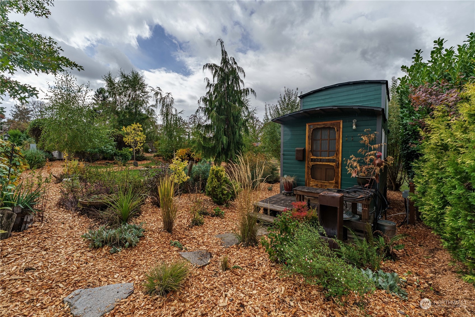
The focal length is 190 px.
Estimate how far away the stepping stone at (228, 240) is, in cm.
293.4
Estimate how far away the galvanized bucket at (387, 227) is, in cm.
275.4
